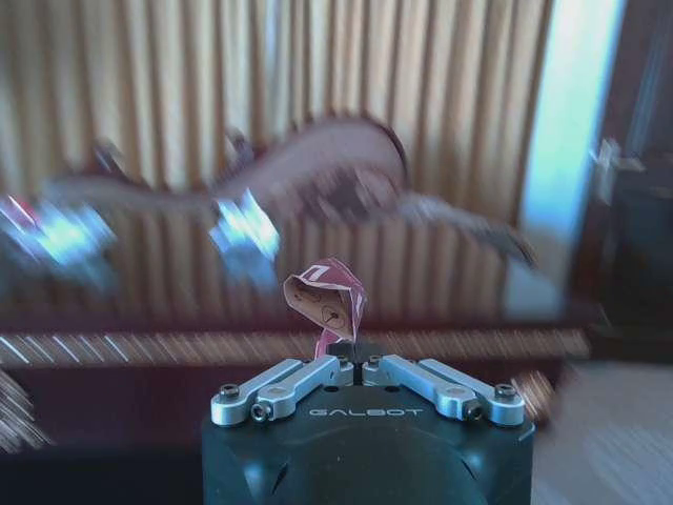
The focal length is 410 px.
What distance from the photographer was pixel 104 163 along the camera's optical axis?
1823 mm

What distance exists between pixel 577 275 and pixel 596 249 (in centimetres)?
13.3

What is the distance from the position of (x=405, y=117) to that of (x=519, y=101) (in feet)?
2.39

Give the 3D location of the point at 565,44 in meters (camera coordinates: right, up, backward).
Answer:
(1.113, 1.006, -1.945)

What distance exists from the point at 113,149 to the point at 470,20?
208.2cm

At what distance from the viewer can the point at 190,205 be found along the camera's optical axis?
1.78 m

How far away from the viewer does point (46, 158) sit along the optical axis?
229.2cm

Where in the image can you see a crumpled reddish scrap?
(327, 300)

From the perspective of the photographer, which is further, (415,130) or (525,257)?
(415,130)

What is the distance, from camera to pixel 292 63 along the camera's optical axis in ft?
7.55

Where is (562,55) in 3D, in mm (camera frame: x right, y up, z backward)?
(1112, 967, -1970)

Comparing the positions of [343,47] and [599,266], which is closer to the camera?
[599,266]

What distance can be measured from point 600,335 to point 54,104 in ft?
9.89

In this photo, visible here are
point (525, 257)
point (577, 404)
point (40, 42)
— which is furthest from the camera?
point (40, 42)

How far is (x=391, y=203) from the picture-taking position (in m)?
1.73

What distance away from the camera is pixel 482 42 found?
2417mm

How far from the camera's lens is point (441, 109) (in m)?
2.50

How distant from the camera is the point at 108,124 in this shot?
2268mm
